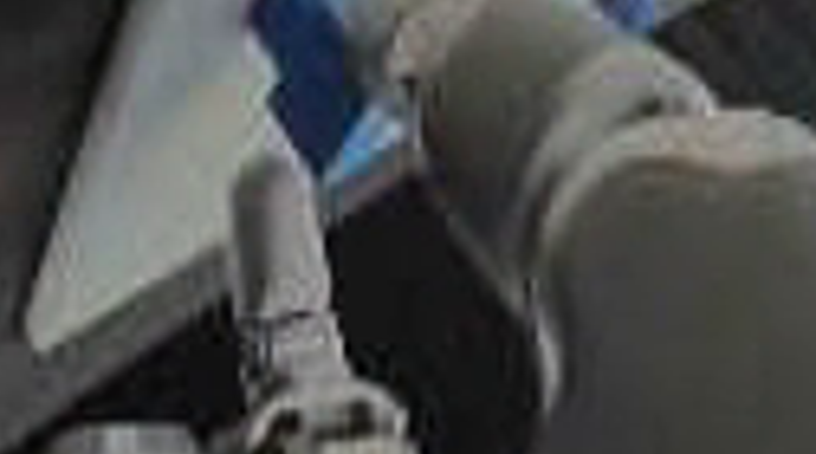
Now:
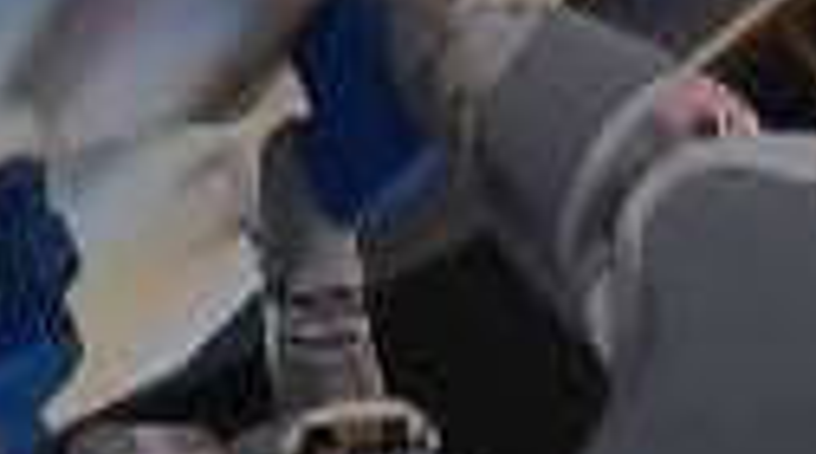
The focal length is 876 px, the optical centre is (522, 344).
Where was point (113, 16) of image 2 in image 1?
out of view
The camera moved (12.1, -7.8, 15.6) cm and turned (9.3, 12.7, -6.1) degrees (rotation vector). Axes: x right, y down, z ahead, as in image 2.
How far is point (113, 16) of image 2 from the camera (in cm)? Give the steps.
Match in image 1: out of view, so can't triangulate
Estimated depth ≈ 9.7 cm
